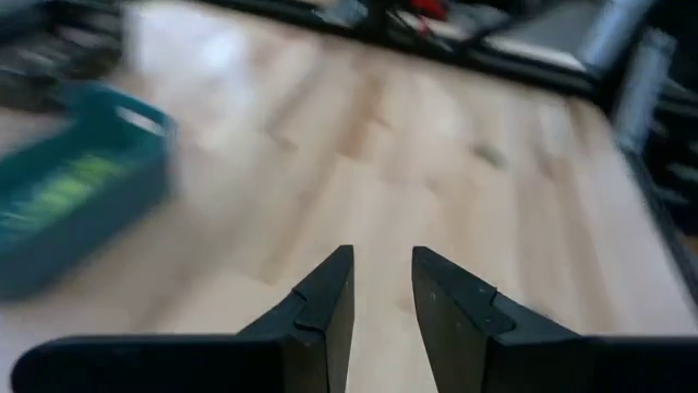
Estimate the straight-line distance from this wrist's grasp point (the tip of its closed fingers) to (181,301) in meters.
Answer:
0.175

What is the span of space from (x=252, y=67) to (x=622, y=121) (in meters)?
0.481

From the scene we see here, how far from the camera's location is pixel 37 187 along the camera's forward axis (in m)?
0.262

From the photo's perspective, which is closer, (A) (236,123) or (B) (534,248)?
(B) (534,248)

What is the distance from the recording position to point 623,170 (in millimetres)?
405

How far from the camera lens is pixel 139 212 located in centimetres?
25.5

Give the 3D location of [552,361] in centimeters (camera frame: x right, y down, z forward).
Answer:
(2.5, 2.0, 4.4)

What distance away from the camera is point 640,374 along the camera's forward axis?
36mm

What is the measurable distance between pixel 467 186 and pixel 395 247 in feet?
0.374

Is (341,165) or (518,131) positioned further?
(518,131)

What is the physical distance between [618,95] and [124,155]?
601 mm

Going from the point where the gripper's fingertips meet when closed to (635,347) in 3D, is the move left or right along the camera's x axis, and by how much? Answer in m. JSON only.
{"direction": "right", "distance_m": 0.018}

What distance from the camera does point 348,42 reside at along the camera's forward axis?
0.544 m

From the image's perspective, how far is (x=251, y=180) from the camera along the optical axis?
0.311 metres

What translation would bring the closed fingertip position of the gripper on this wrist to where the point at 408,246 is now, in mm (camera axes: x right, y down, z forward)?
(35, 18, 176)

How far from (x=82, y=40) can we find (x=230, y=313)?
0.400 m

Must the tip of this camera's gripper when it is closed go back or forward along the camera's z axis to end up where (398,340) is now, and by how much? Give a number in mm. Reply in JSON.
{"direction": "forward", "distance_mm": 121}

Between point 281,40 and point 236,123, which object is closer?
point 236,123

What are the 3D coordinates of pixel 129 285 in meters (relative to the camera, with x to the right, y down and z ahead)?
(-0.146, 0.056, 0.230)

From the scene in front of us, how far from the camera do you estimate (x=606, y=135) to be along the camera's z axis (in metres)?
0.457

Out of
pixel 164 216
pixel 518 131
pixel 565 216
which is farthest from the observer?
pixel 518 131

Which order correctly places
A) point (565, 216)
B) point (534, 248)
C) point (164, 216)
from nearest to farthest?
1. point (164, 216)
2. point (534, 248)
3. point (565, 216)

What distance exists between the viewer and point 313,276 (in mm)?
82

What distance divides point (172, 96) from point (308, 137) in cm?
15.8

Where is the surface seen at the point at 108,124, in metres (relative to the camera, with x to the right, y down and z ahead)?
(-0.200, -0.061, 0.287)

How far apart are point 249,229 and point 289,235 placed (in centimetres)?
3.2

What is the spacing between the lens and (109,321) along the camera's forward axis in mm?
212
